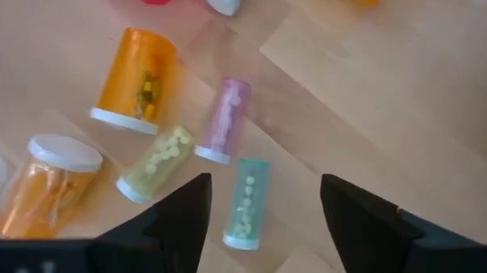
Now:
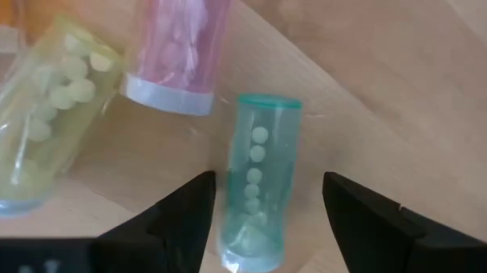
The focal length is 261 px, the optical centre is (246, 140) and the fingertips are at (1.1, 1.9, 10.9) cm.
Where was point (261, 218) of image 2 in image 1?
[247, 227]
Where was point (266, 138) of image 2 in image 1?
[253, 182]
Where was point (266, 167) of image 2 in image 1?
[253, 198]
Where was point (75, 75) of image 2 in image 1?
[172, 145]
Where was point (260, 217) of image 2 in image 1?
[247, 226]
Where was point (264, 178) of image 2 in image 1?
[251, 204]
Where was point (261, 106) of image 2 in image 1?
[251, 163]
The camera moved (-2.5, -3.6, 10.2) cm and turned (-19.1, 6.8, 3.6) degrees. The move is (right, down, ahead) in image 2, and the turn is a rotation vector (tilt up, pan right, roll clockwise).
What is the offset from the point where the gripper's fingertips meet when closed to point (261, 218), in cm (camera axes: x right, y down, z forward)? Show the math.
Match in image 1: (247, 227)
Lens distortion: small
Corrected for the turn = (247, 227) rotated by (19.1, -6.8, -3.6) degrees = (219, 138)
Parallax in y = 138 − 218 = -80 px
Pixels from centre = 138 − 140 = -2 px
Depth = (focal length × move down − pixels from centre × move ahead) ÷ parallax = (261 × (-3.6) − (-2) × 10.2) ÷ (-80) = (-939.6 − (-20.4)) ÷ (-80) = -919.2 ÷ (-80) = 11.5 cm
Right of the camera = (x − centre x) × depth ÷ focal length = (261 − 246) × 11.5 ÷ 261 = 0.7 cm
Down from the camera = (y − centre y) × depth ÷ focal length = (218 − 140) × 11.5 ÷ 261 = 3.4 cm
From the fingertips = (right, down, depth) − fingertips = (0.7, 3.4, 11.5) − (1.1, 1.9, 10.9) = (-0.4, 1.5, 0.6) cm
Between the fingers? maybe
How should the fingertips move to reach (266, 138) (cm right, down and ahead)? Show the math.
Match in image 1: (253, 182)
Lens distortion: small
Corrected for the turn = (253, 182) rotated by (19.1, -6.8, -3.6) degrees = (222, 95)
Parallax in x = 222 − 266 = -44 px
Pixels from centre = 222 − 246 = -24 px
Depth = (focal length × move right − pixels from centre × move ahead) ÷ parallax = (261 × (-2.5) − (-24) × 10.2) ÷ (-44) = (-652.5 − (-244.8)) ÷ (-44) = -407.7 ÷ (-44) = 9.3 cm
Right of the camera = (x − centre x) × depth ÷ focal length = (266 − 246) × 9.3 ÷ 261 = 0.7 cm
Down from the camera = (y − centre y) × depth ÷ focal length = (138 − 140) × 9.3 ÷ 261 = -0.1 cm
From the fingertips = (right, down, depth) − fingertips = (0.7, -0.1, 9.3) − (1.1, 1.9, 10.9) = (-0.4, -2.0, -1.6) cm
Between the fingers? no
